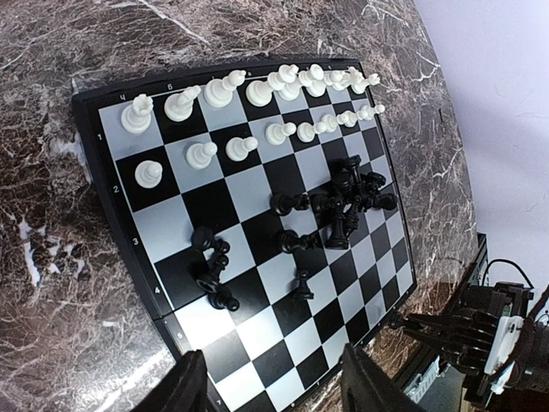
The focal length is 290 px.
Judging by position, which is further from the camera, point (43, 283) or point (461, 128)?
point (461, 128)

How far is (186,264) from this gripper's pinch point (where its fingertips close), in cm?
9.7

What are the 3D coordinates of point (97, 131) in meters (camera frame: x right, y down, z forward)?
(-0.097, -0.043, 0.145)

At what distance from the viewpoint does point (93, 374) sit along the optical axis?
146 millimetres

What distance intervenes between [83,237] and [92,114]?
2.85 inches

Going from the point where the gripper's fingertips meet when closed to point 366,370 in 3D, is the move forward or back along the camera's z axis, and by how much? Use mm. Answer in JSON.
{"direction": "back", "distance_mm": 19}

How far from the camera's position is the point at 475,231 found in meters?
0.534

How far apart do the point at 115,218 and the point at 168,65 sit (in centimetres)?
11.4

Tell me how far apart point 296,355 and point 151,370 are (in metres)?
0.113

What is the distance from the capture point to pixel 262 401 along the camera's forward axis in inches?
7.75

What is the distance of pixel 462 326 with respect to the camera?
13.5cm

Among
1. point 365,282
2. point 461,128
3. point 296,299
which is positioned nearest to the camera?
point 296,299

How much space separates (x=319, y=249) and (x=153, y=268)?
13.0 cm

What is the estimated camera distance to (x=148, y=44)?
177mm

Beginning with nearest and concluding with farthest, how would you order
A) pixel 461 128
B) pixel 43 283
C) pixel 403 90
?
pixel 43 283, pixel 403 90, pixel 461 128

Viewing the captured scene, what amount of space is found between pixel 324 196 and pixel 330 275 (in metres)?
0.067

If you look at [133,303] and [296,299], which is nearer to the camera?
[133,303]

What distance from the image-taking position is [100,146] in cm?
14.6

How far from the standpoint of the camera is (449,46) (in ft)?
1.570

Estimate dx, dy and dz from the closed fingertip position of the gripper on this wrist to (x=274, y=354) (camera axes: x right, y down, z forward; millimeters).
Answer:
(3, 58, 113)

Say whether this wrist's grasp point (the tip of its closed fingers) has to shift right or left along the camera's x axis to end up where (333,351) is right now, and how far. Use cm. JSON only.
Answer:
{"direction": "right", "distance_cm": 5.7}

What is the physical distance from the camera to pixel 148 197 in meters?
0.162

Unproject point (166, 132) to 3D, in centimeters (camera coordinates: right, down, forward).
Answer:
(-6.1, -4.5, 16.9)

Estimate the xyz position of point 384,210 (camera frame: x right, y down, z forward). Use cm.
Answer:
(12.3, 0.4, 29.1)

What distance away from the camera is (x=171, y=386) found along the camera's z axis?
2.63 inches

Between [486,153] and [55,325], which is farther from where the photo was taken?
[486,153]

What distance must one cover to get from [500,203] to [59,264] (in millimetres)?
781
